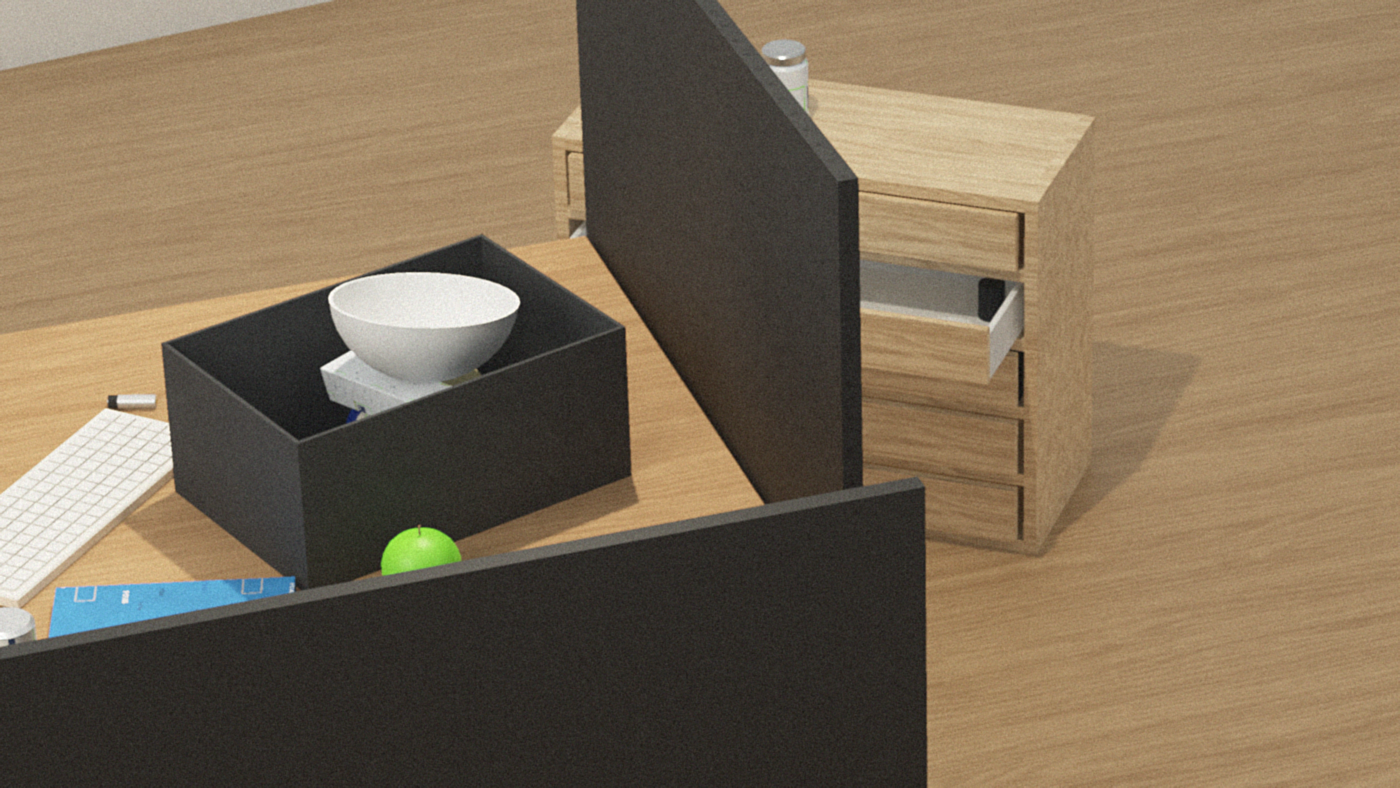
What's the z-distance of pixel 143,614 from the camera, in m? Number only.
4.62
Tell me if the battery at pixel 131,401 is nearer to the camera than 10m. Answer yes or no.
yes
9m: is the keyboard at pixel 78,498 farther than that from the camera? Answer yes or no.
no
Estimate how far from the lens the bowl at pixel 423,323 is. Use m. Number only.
4.87
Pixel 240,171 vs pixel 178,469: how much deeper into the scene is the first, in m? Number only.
2.59
